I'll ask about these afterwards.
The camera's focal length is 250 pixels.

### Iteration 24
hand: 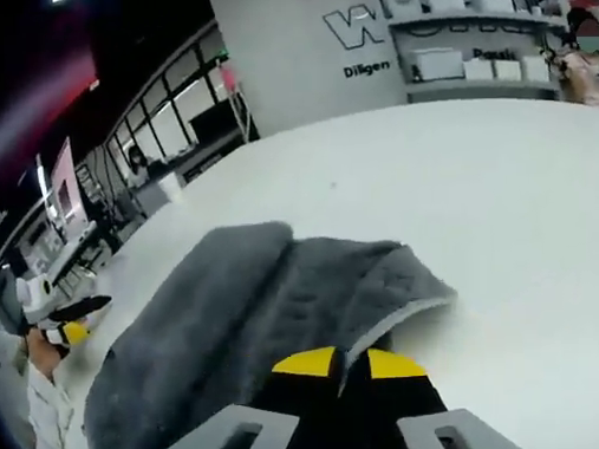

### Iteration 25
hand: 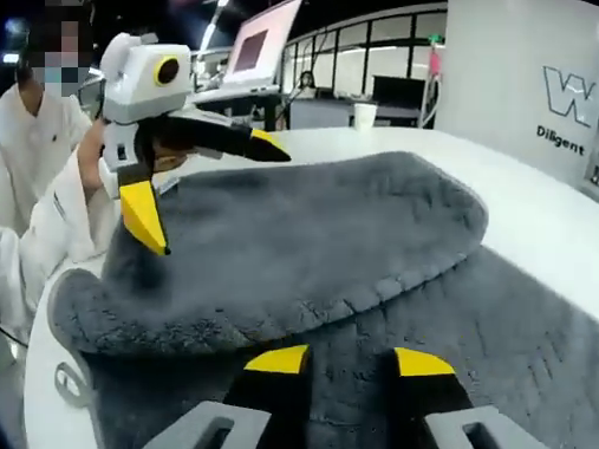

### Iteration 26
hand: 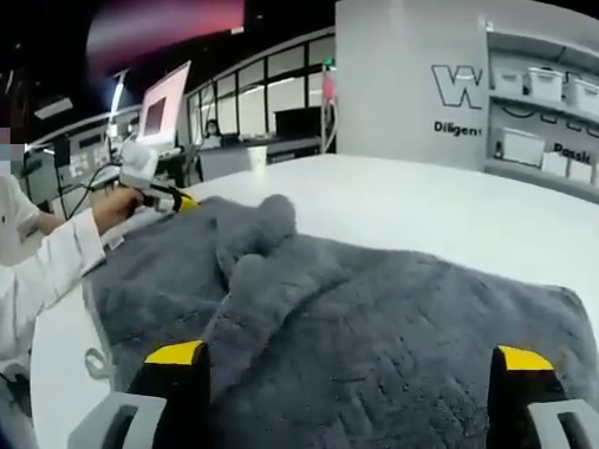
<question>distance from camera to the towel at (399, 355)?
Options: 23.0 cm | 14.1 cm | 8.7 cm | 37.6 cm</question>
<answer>14.1 cm</answer>
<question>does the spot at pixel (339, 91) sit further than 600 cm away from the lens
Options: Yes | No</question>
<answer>No</answer>
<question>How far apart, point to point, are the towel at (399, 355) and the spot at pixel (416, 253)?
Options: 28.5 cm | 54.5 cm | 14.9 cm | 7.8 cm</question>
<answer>14.9 cm</answer>
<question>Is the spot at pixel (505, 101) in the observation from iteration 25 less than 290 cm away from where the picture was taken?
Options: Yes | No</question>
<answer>Yes</answer>
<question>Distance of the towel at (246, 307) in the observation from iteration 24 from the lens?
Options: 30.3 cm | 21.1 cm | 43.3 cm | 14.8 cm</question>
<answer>21.1 cm</answer>
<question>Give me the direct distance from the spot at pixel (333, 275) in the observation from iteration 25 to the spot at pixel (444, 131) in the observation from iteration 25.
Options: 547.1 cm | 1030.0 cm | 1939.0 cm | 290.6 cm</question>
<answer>290.6 cm</answer>
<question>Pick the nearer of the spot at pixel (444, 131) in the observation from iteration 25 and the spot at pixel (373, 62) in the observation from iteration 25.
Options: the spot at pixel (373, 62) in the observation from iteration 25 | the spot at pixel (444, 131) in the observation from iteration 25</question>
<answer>the spot at pixel (444, 131) in the observation from iteration 25</answer>
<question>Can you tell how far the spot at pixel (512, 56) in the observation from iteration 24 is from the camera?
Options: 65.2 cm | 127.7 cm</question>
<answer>127.7 cm</answer>
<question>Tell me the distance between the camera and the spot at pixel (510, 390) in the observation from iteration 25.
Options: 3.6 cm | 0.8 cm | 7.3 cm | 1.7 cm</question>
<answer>7.3 cm</answer>
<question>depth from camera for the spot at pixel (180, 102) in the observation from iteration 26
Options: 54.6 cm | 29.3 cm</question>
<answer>54.6 cm</answer>
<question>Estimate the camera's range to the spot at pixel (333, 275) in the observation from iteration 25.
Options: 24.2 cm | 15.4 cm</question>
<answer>15.4 cm</answer>
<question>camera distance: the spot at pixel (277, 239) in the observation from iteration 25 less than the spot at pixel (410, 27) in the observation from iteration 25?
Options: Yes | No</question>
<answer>Yes</answer>
